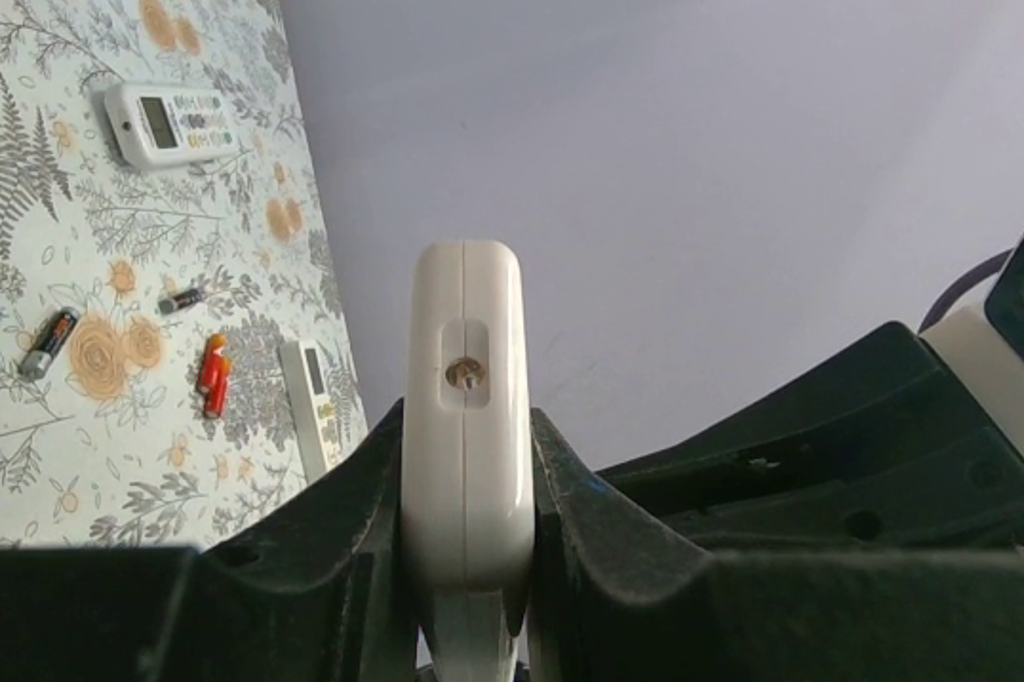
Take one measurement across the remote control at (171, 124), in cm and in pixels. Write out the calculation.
Real span ≈ 5.2 cm
Edge pixels: (165, 85), (178, 164)
Span in pixels = sqrt((178 - 165)^2 + (164 - 85)^2) = 80 px
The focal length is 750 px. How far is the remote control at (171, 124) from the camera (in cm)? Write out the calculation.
Distance from the camera = focal length * real span / span in pixels = 750 * 5.2 / 80 = 48.8 cm
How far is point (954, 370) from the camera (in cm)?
21.3
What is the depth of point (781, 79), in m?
0.72
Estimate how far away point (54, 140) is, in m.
0.39
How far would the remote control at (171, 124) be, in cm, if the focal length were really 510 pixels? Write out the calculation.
Distance from the camera = focal length * real span / span in pixels = 510 * 5.2 / 80 = 33.1 cm
